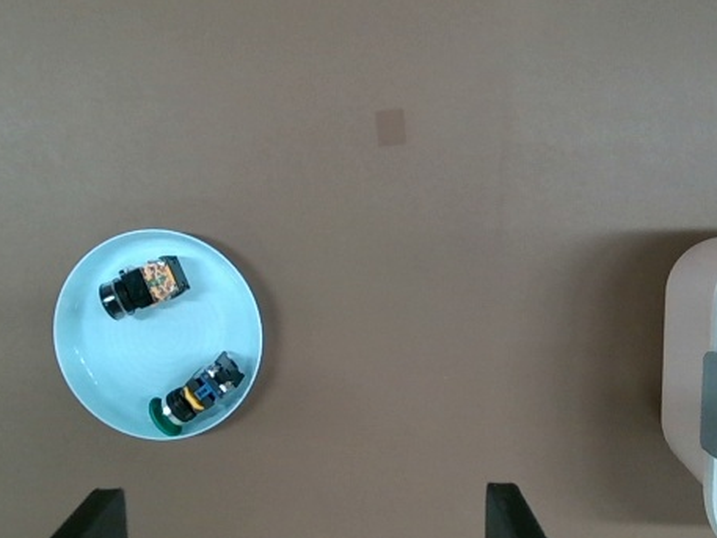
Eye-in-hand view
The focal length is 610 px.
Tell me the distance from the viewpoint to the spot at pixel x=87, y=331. Somewhere near 541 mm.
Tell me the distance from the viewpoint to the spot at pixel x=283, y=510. Somewhere near 548 mm.
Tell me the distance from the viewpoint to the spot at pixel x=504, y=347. Somewhere near 526 mm.
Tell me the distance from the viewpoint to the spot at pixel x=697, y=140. Somewhere near 503 mm.
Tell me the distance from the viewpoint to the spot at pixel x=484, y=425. Somewhere near 533 mm.
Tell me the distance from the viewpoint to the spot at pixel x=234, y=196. Somewhere near 526 mm.
